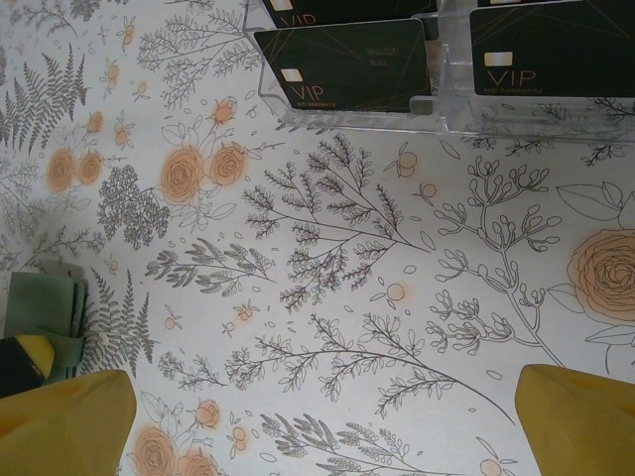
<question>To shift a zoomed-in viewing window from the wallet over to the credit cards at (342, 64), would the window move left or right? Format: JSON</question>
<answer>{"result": "right"}</answer>
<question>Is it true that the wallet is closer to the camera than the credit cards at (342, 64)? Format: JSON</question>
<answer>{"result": "no"}</answer>
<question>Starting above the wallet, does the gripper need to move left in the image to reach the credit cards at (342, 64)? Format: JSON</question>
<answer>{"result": "no"}</answer>
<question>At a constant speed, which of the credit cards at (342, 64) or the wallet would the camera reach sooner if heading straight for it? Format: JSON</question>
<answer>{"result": "the credit cards"}</answer>
